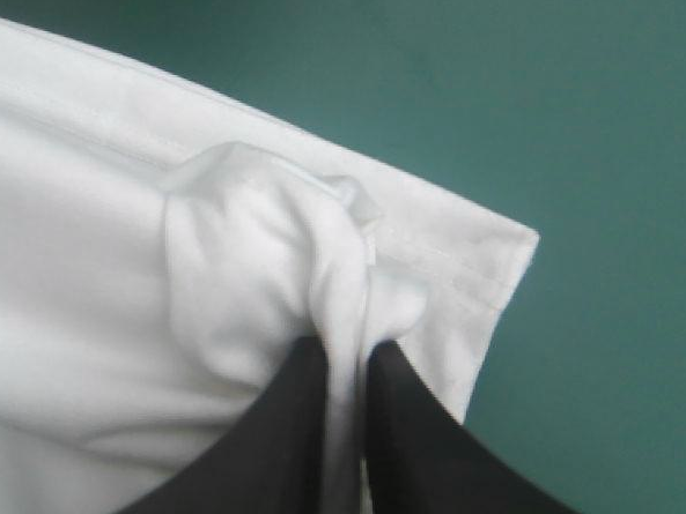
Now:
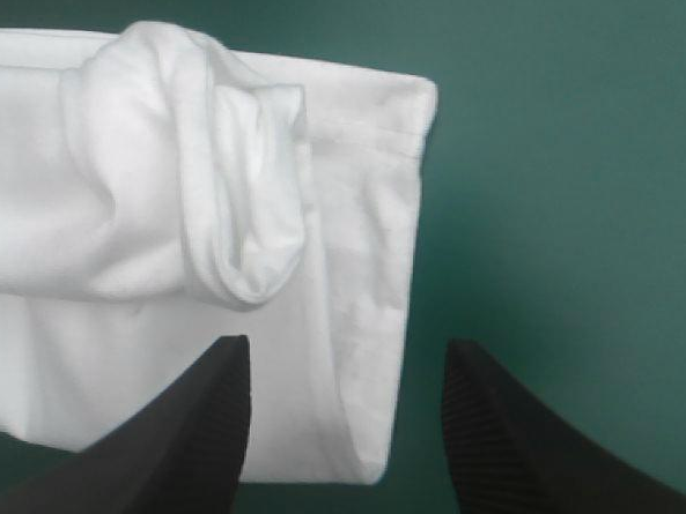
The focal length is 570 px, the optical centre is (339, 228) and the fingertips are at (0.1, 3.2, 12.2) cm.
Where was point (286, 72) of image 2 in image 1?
[379, 180]
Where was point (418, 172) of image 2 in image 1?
[495, 325]
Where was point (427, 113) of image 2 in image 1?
[524, 266]
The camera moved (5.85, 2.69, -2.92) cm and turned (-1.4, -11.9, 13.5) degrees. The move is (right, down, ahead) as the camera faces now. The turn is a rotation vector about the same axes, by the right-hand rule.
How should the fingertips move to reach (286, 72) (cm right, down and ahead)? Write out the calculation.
Match in image 1: (379, 180)
Lens distortion: small
Without the rotation = (379, 180) rotated by (1.4, 11.9, -13.5) degrees = (486, 142)
Disparity in x = 486 − 286 = 200 px
Pixels from centre = 486 − 339 = 147 px
Depth = (focal length × move right − pixels from centre × move ahead) ÷ disparity = (570 × 5.85 − 147 × (-2.92)) ÷ 200 = (3334.5 − (-429.24)) ÷ 200 = 3763.74 ÷ 200 = 18.8 cm
Right of the camera = (x − centre x) × depth ÷ focal length = (286 − 339) × 18.8 ÷ 570 = -1.7 cm
Down from the camera = (y − centre y) × depth ÷ focal length = (72 − 228) × 18.8 ÷ 570 = -5.1 cm
Offset = (right, down, depth) − fingertips = (-1.7, -5.1, 18.8) − (0.1, 3.2, 12.2) = (-1.8, -8.3, 6.6) cm
Between the fingers? no
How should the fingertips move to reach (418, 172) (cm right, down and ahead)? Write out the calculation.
Match in image 1: (495, 325)
Lens distortion: small
Without the rotation = (495, 325) rotated by (1.4, 11.9, -13.5) degrees = (649, 262)
Disparity in x = 649 − 418 = 231 px
Pixels from centre = 649 − 339 = 310 px
Depth = (focal length × move right − pixels from centre × move ahead) ÷ disparity = (570 × 5.85 − 310 × (-2.92)) ÷ 231 = (3334.5 − (-905.2)) ÷ 231 = 4239.7 ÷ 231 = 18.4 cm
Right of the camera = (x − centre x) × depth ÷ focal length = (418 − 339) × 18.4 ÷ 570 = 2.6 cm
Down from the camera = (y − centre y) × depth ÷ focal length = (172 − 228) × 18.4 ÷ 570 = -1.8 cm
Offset = (right, down, depth) − fingertips = (2.6, -1.8, 18.4) − (0.1, 3.2, 12.2) = (2.5, -5.0, 6.2) cm
Between the fingers? no
